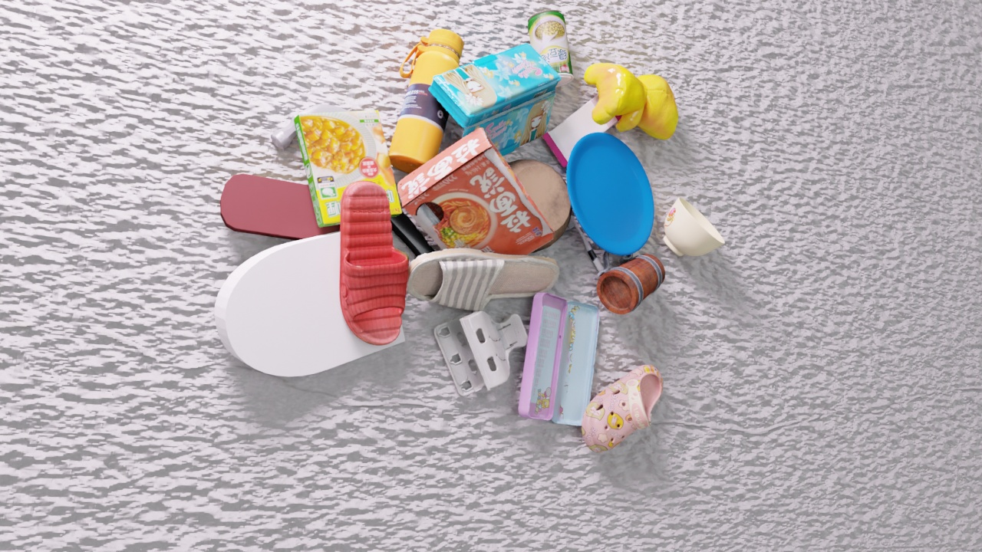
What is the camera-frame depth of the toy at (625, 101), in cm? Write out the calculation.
Opposite edges: (583, 78), (676, 104)
Physical span across the view ≈ 17.5 cm
Apparent span = √((676 - 583)² + (104 - 78)²) = 97 px
Focal length ≈ 700 px
Distance from the camera = focal length × physical span / apparent span = 700 × 17.5 / 97 = 126.3 cm
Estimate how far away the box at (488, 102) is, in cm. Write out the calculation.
Opposite edges: (452, 117), (559, 75)
Physical span across the view ≈ 18.8 cm
Apparent span = √((559 - 452)² + (117 - 75)²) = 115 px
Distance from the camera = focal length × physical span / apparent span = 700 × 18.8 / 115 = 114.4 cm
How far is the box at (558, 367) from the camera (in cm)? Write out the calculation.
Opposite edges: (570, 300), (553, 422)
Physical span across the view ≈ 21.1 cm
Apparent span = √((570 - 553)² + (422 - 300)²) = 123 px
Distance from the camera = focal length × physical span / apparent span = 700 × 21.1 / 123 = 120.1 cm
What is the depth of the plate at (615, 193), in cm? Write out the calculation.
Opposite edges: (590, 133), (631, 254)
Physical span across the view ≈ 22.6 cm
Apparent span = √((631 - 590)² + (254 - 133)²) = 128 px
Distance from the camera = focal length × physical span / apparent span = 700 × 22.6 / 128 = 123.6 cm
